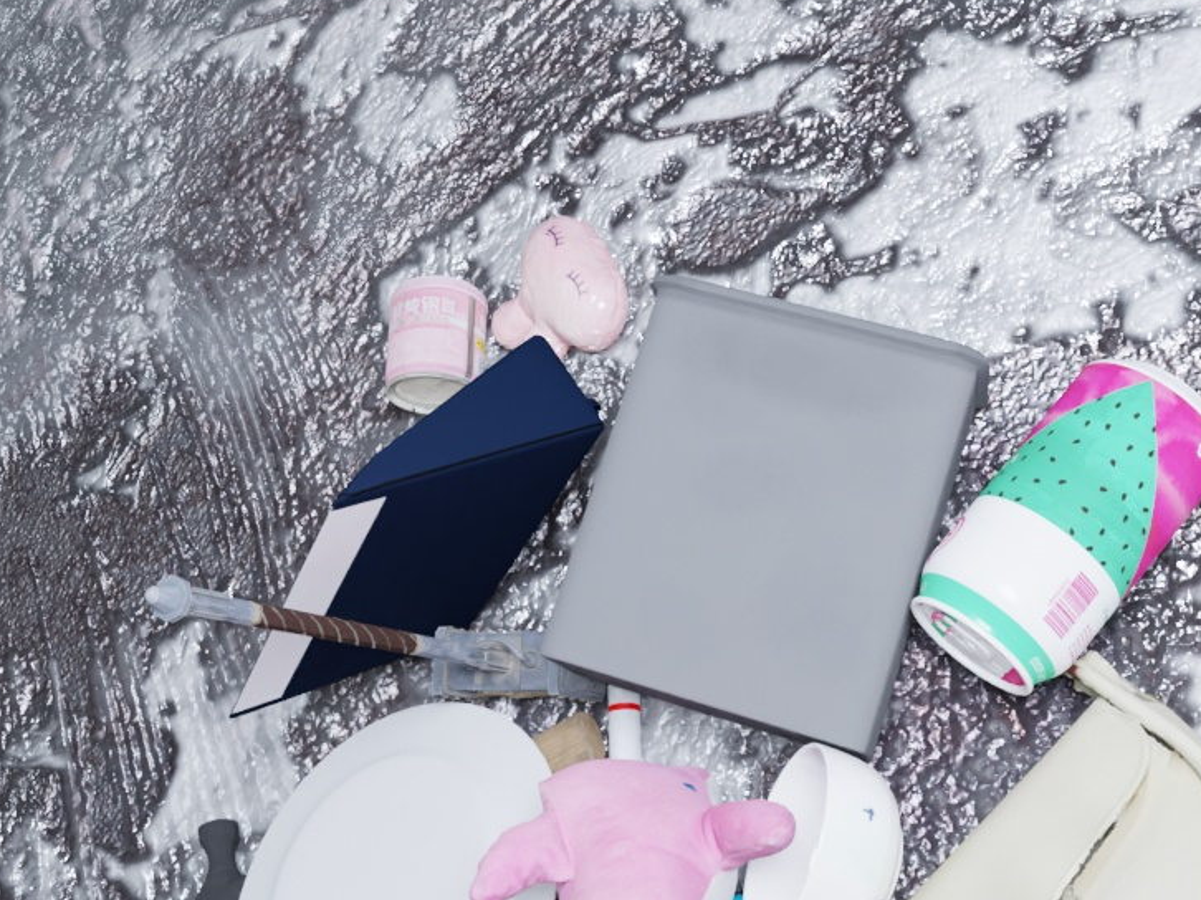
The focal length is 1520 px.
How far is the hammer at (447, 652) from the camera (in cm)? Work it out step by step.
Opposite edges: (154, 612), (593, 681)
True size across the view: about 24.0 cm
Size in the image = sqrt((593 - 154)^2 + (681 - 612)^2) = 444 px
Depth = focal length * true size / size in the image = 1520 * 24.0 / 444 = 82.2 cm
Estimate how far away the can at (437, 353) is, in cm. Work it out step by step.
Opposite edges: (427, 275), (427, 415)
True size across the view: about 9.6 cm
Size in the image = 415 - 275 = 140 px
Depth = focal length * true size / size in the image = 1520 * 9.6 / 140 = 104.2 cm
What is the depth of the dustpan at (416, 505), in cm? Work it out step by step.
Opposite edges: (543, 338), (297, 695)
True size across the view: about 25.8 cm
Size in the image = sqrt((543 - 297)^2 + (695 - 338)^2) = 434 px
Depth = focal length * true size / size in the image = 1520 * 25.8 / 434 = 90.4 cm
